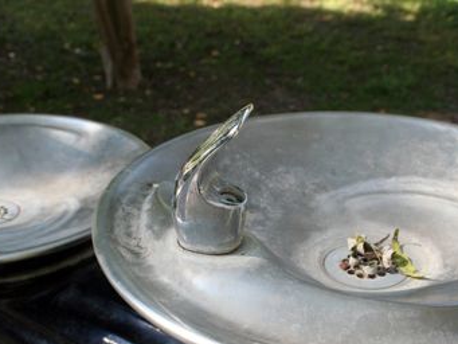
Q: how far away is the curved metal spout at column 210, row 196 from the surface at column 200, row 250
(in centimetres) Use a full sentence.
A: The 3D distance between the surface at column 200, row 250 and the curved metal spout at column 210, row 196 comes to 3.9 centimetres.
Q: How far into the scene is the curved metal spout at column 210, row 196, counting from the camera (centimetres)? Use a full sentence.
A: Seen from the camera, the curved metal spout at column 210, row 196 lies at a depth of 83.1 centimetres.
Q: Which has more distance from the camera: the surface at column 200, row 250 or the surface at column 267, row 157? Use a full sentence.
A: Between the surface at column 267, row 157 and the surface at column 200, row 250, the object deeper in the scene is the surface at column 267, row 157.
